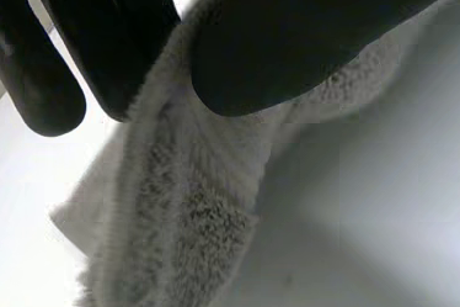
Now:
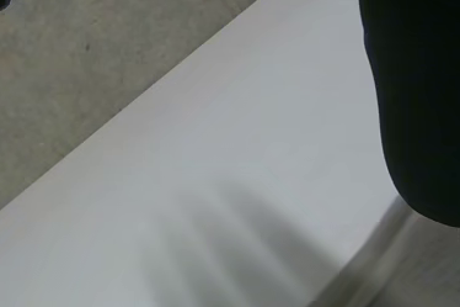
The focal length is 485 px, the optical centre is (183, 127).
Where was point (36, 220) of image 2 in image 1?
out of view
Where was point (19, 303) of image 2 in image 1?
out of view
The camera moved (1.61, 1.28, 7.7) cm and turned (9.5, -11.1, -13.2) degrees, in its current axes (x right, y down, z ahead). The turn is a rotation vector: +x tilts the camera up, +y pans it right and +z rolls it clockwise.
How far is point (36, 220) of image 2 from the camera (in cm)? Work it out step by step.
In image 1: out of view, so can't triangulate
Depth ~ 56.4 cm
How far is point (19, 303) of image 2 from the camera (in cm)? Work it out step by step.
In image 1: out of view, so can't triangulate
Depth ~ 42.8 cm
